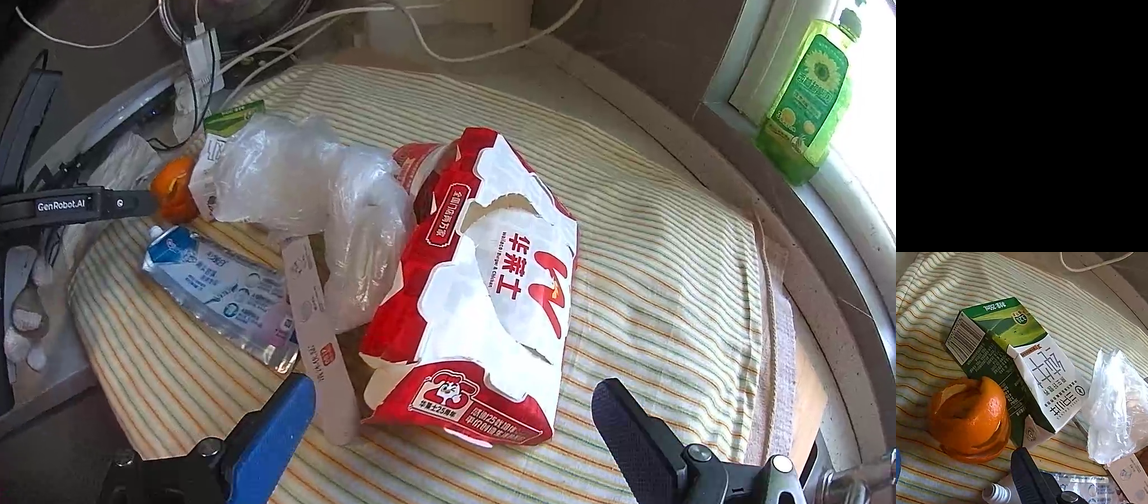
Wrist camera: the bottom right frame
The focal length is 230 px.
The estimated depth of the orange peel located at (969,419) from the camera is 127mm.
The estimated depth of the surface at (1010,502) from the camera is 133mm.
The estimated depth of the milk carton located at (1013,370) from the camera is 161mm.
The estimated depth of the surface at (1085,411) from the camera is 176mm.
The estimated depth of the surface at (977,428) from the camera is 129mm.
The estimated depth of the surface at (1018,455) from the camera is 103mm.
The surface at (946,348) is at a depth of 196mm.
